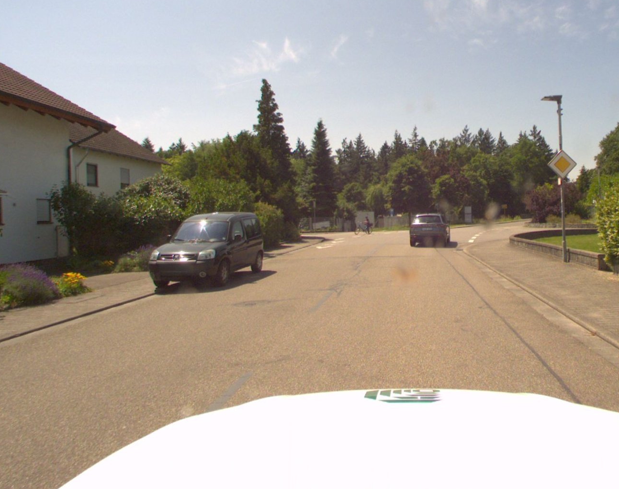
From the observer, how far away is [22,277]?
1038cm

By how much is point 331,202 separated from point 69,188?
41.0 metres

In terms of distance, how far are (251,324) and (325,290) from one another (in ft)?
9.93

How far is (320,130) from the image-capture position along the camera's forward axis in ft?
188

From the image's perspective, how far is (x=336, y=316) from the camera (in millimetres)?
7225

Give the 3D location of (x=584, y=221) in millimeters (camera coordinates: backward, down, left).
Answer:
(-37831, -1950, -24733)

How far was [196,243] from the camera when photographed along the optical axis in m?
12.0

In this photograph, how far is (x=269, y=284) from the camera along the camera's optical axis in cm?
1151

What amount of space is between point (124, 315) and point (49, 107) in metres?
11.0

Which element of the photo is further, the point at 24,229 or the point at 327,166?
the point at 327,166

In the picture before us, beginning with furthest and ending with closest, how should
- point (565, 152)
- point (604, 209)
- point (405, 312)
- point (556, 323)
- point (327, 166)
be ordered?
point (327, 166), point (565, 152), point (604, 209), point (405, 312), point (556, 323)

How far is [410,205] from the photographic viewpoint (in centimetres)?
5854

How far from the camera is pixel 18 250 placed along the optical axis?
17697 millimetres

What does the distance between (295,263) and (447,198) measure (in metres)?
50.6

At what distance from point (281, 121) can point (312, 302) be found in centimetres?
2977

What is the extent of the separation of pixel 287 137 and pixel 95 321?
3053cm

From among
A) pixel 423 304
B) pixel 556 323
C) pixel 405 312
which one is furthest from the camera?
pixel 423 304

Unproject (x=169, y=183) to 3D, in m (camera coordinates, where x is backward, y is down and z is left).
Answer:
(-21.89, -2.75, 5.88)

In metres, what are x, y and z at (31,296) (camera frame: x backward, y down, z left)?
(-10.17, 0.94, 5.16)

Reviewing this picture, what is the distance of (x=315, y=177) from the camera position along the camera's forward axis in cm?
5728

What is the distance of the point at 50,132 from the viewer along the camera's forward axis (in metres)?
19.0

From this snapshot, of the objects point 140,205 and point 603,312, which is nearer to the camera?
point 603,312

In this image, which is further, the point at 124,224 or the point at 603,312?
the point at 124,224
